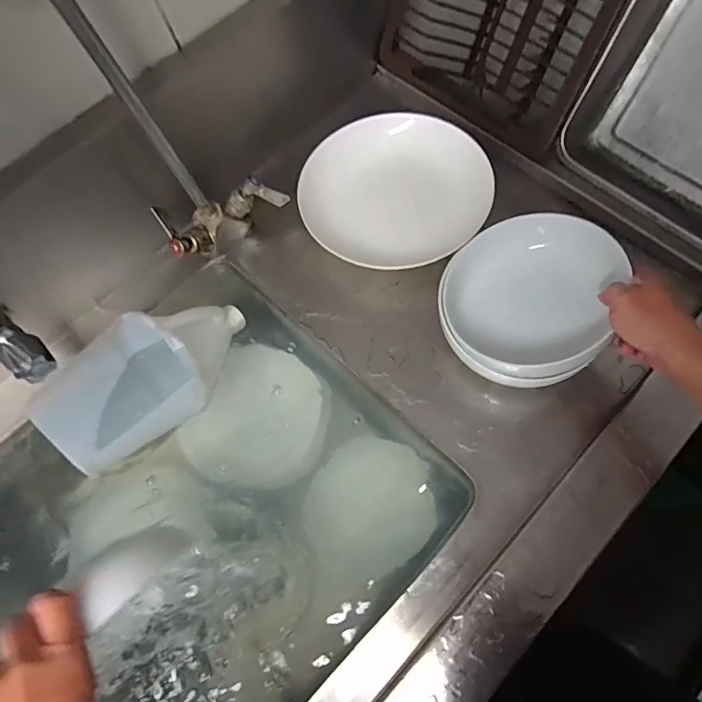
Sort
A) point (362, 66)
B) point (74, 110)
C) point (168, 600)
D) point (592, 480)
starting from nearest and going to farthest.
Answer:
point (592, 480) → point (168, 600) → point (74, 110) → point (362, 66)

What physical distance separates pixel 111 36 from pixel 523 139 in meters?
0.486

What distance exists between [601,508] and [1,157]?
73.6 centimetres

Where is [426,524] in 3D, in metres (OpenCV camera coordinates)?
(0.118, 0.267, 0.698)

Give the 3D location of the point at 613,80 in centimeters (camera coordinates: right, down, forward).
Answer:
(34.1, -34.6, 60.0)

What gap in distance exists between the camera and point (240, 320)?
2.207 feet

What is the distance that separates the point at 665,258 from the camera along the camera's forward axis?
1.886 ft

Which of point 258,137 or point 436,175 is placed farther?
point 258,137

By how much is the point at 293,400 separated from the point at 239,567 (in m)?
0.265

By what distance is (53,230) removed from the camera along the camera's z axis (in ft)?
2.080

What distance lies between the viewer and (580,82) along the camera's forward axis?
57.4 cm

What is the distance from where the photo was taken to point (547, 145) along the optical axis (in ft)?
2.037

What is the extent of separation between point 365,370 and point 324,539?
0.289m

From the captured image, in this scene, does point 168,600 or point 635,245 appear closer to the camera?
point 168,600

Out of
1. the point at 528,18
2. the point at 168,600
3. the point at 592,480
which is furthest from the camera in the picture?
the point at 528,18

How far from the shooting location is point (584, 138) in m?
0.634

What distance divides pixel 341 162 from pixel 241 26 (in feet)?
0.659

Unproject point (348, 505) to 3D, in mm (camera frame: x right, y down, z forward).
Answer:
(0, 240, 720)

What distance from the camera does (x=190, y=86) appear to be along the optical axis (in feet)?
2.095

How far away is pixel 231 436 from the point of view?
0.710 meters

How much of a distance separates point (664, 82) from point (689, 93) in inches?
1.32

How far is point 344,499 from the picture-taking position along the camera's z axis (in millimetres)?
723

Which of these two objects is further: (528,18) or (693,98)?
(528,18)
